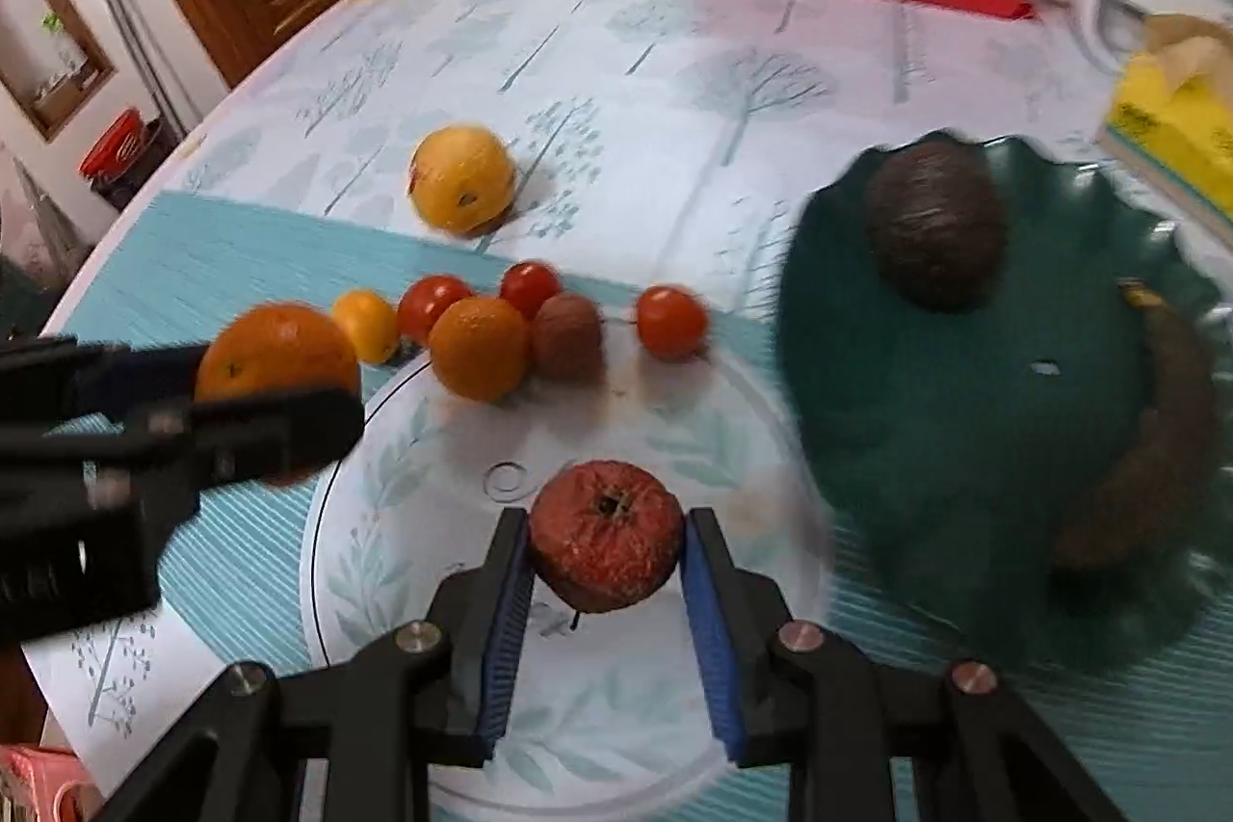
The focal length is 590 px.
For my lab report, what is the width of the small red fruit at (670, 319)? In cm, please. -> 2.6 centimetres.
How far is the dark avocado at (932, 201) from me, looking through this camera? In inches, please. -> 7.0 inches.
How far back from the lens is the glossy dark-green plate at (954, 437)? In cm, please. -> 18.0 centimetres.
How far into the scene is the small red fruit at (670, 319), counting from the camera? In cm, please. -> 20.9 centimetres.
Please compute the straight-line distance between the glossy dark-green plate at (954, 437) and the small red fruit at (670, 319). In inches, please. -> 4.4 inches.
